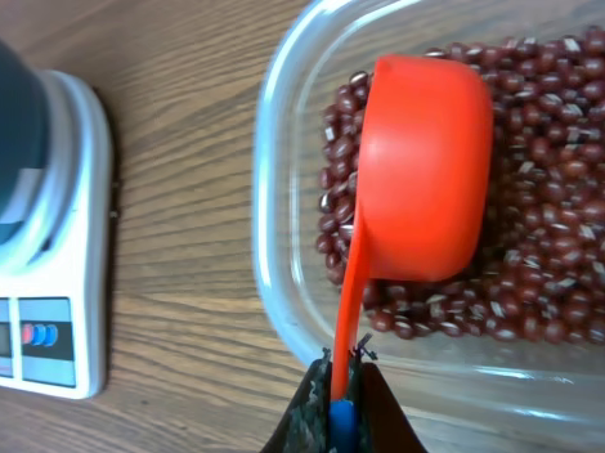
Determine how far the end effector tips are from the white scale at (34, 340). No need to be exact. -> 27 centimeters.
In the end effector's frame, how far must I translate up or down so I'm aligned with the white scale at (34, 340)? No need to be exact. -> Down 11 centimeters.
